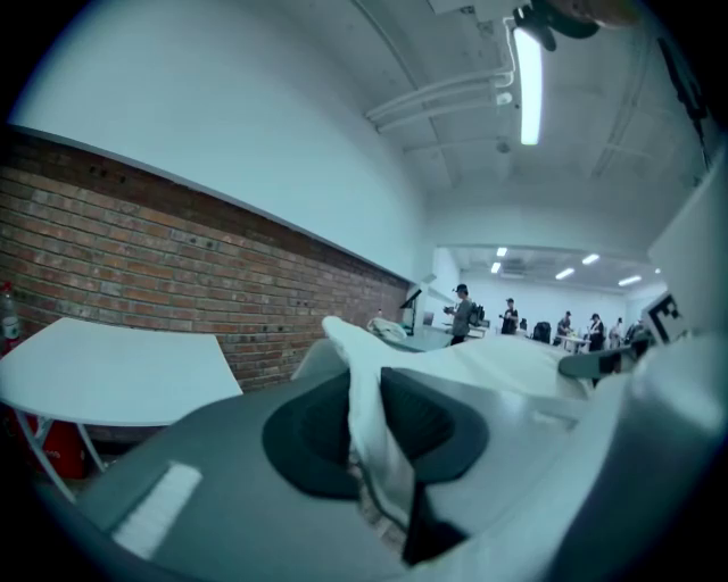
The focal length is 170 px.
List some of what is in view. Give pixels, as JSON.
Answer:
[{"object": "white fabric", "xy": [366, 422]}]

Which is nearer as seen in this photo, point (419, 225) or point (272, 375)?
point (272, 375)

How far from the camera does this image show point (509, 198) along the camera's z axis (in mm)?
2043

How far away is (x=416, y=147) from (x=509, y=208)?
1.65 metres

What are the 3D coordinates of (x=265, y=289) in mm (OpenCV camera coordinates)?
(-599, 22, 940)

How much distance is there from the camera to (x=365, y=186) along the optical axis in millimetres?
1392

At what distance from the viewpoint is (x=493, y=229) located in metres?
2.15

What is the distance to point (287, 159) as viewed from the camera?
0.80 meters

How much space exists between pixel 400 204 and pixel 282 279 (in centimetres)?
164.5

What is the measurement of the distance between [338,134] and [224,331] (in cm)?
153.1

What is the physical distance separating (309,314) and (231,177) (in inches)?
38.41

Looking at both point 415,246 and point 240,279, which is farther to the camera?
point 415,246

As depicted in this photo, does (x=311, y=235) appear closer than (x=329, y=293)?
Yes

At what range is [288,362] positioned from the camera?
109.9 centimetres

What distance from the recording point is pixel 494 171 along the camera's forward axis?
2042 millimetres

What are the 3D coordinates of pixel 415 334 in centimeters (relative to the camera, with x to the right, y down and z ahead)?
(55.8, 55.4, 185.4)

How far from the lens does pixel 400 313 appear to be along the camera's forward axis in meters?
2.63

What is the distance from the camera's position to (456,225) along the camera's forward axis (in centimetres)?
249.2
